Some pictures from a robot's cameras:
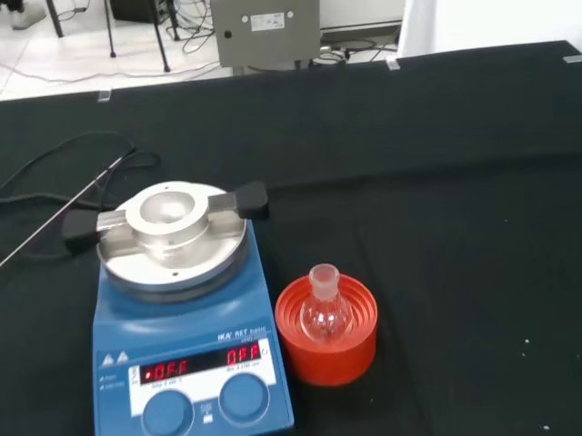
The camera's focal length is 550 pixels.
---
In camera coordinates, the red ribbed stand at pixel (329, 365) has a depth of 49 cm.
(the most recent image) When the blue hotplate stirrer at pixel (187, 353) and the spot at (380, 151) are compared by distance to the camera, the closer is the blue hotplate stirrer at pixel (187, 353).
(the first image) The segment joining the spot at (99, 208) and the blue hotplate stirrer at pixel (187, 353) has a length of 31 cm.
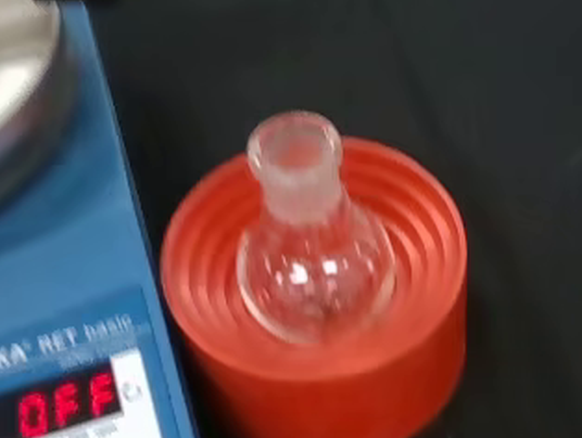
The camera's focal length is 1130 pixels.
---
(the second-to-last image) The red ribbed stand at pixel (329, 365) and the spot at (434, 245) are 22 cm apart.
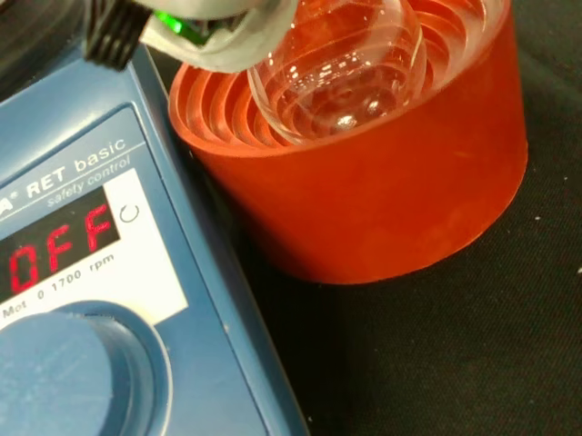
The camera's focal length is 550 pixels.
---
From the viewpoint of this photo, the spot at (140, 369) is 11 cm away.
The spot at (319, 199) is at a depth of 13 cm.
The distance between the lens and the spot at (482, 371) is 12 cm.
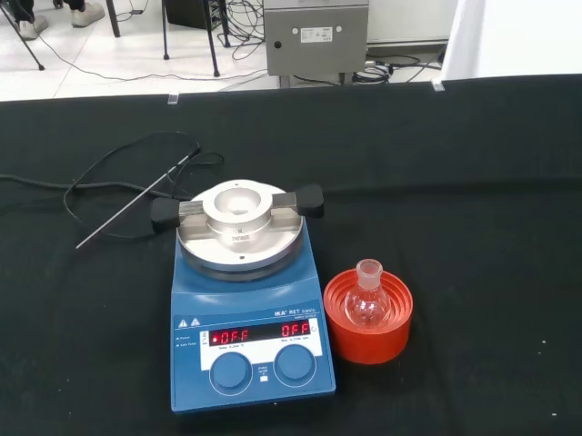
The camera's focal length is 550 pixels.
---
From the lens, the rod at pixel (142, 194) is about 81 cm away.
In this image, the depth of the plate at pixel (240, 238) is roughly 59 cm.
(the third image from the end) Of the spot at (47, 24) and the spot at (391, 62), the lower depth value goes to the spot at (47, 24).
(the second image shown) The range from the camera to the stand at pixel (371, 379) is 32 cm.
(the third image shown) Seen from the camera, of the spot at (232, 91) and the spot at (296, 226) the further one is the spot at (232, 91).
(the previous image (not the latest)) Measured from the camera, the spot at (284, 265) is 16 cm away.
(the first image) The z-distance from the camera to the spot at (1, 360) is 54 cm.
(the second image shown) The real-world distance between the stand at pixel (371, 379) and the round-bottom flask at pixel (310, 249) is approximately 4 cm.
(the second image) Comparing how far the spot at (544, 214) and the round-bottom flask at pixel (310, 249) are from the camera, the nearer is the round-bottom flask at pixel (310, 249).
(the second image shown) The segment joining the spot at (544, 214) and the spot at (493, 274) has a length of 3 cm.
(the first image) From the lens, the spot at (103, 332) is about 49 cm away.
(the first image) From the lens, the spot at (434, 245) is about 64 cm away.
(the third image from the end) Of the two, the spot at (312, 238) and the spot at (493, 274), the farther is the spot at (493, 274).
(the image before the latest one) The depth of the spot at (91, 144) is 14 cm.
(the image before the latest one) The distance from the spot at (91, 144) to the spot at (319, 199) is 6 cm.
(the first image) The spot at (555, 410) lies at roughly 48 cm from the camera.
